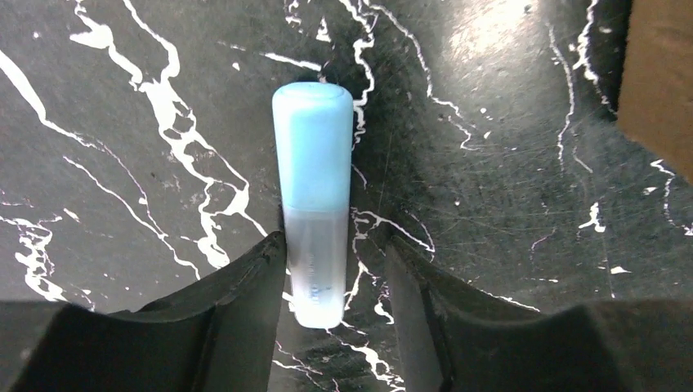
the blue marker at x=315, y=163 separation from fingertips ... 5 cm
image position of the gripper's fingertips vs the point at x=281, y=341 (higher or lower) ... higher
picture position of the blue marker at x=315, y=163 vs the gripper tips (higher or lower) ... higher
